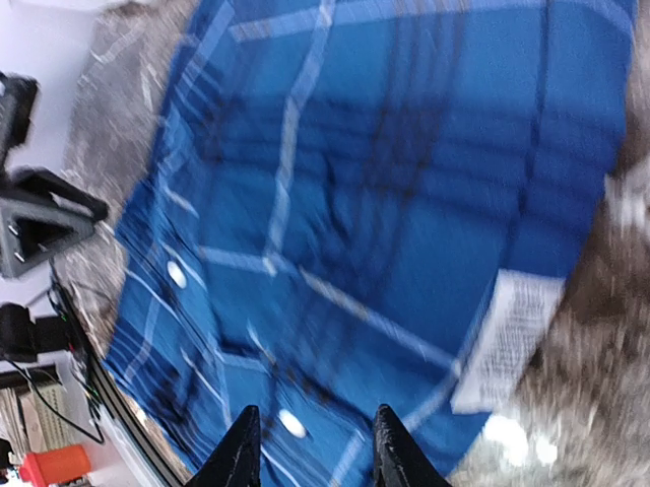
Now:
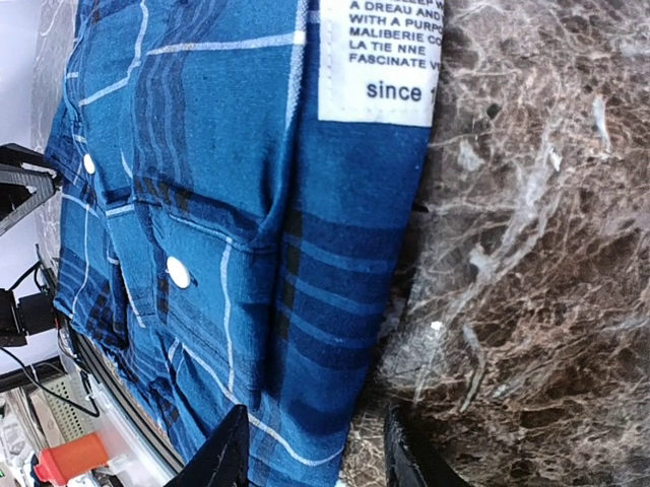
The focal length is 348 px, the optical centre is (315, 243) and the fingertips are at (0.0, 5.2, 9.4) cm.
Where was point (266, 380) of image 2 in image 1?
out of view
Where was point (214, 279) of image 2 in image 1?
[334, 445]
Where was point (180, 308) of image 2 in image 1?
[285, 442]
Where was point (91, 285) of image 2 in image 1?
[153, 365]
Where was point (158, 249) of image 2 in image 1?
[275, 402]
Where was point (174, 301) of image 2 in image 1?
[279, 436]
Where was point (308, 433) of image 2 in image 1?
out of view
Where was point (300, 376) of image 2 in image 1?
out of view
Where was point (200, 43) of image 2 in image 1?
[371, 311]
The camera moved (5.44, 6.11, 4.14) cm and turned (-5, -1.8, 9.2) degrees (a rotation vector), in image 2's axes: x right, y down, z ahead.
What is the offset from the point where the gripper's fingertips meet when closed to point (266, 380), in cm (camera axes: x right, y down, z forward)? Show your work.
Same point in image 1: out of view, so can't triangulate
Depth by eye ≈ 10.3 cm
Right of the camera ≈ -1.5 cm
Down from the camera ≈ 4.3 cm
From the fingertips = (right, down, depth) - fingertips = (-1.5, 4.3, 10.3) - (0.0, 5.2, 9.4) = (-1.5, -0.9, 0.9) cm
Between the fingers? maybe
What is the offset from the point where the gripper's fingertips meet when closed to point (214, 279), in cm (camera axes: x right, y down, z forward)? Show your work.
Same point in image 1: (334, 445)
Lens distortion: significant, but it mostly cancels in the depth
With the camera's turn undone = (334, 445) rotated by (5, 1.8, -9.2) degrees = (372, 401)
Disparity in x = 372 - 214 = 158 px
Pixels from centre = 372 - 315 = 57 px
Depth = (focal length · move right - pixels from centre · move ahead) / disparity = (348 · 5.44 - 57 · 4.14) / 158 = (1893.12 - 235.98) / 158 = 1657.14 / 158 = 10.5 cm
Right of the camera = (x - centre x) · depth / focal length = (214 - 315) · 10.5 / 348 = -3.0 cm
Down from the camera = (y - centre y) · depth / focal length = (279 - 243) · 10.5 / 348 = 1.1 cm
From the fingertips = (right, down, depth) - fingertips = (-3.0, 1.1, 10.5) - (0.0, 5.2, 9.4) = (-3.0, -4.1, 1.1) cm
Between the fingers? no
